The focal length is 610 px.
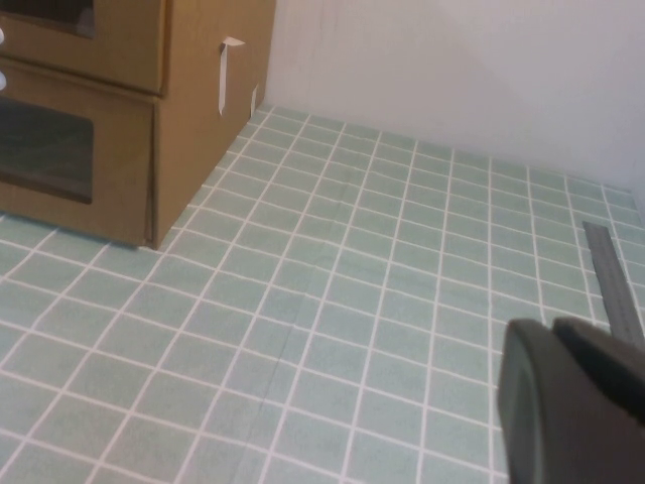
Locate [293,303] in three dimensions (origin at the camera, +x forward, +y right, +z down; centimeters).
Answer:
(50.6, -1.8, 4.5)

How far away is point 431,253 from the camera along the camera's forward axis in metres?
0.60

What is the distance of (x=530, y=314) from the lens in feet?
1.80

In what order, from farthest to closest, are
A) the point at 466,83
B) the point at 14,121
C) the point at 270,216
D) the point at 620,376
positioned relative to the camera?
the point at 466,83
the point at 270,216
the point at 14,121
the point at 620,376

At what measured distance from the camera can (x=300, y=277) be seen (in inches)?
20.98

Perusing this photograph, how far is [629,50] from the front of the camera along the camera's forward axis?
668 mm

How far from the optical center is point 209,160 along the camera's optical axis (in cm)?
61.6

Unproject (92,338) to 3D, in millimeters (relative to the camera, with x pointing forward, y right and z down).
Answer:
(439, -159, 64)

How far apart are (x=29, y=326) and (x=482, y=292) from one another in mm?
378

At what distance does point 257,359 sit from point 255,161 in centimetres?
28.6

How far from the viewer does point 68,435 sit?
14.85 inches

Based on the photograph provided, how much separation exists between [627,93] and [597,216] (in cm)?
14.2

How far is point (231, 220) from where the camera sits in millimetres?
581

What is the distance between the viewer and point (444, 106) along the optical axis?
74.9 centimetres

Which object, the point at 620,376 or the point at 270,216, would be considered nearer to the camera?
the point at 620,376

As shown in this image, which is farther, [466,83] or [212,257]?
[466,83]

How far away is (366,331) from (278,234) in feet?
0.45

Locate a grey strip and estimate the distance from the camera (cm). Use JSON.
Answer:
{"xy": [610, 272], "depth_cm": 62.5}
